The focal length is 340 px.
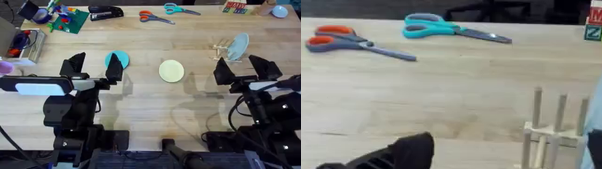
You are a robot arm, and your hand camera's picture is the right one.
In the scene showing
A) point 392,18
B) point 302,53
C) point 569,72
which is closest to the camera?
point 569,72

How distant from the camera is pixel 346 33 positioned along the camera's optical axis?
0.637 m

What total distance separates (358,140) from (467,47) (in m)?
0.248

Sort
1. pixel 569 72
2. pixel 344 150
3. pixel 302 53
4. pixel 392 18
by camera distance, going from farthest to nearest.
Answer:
pixel 392 18 > pixel 302 53 > pixel 569 72 > pixel 344 150

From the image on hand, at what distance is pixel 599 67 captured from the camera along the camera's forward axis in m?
0.503

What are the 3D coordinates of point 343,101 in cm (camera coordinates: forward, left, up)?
(49.2, 14.4, -2.5)

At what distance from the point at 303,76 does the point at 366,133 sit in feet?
0.590

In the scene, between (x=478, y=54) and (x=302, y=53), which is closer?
(x=478, y=54)

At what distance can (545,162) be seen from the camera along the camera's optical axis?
35.8 cm

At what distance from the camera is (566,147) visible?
37.4 cm

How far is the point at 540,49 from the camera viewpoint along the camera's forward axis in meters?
0.560

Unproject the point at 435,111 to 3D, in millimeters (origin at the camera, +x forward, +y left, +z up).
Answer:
(455, 20, -35)

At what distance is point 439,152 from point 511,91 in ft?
0.473

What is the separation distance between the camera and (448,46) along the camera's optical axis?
593 mm

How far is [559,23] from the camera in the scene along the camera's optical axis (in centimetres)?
150.1

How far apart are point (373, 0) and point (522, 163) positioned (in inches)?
121.53

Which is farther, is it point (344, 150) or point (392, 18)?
point (392, 18)

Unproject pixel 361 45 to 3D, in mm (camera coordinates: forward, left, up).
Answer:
(604, 145, 64)

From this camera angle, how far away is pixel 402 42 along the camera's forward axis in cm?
61.4

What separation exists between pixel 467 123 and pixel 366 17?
2.675 metres

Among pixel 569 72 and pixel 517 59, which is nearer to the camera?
pixel 569 72

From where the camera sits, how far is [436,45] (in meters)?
0.599

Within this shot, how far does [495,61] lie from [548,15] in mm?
1056
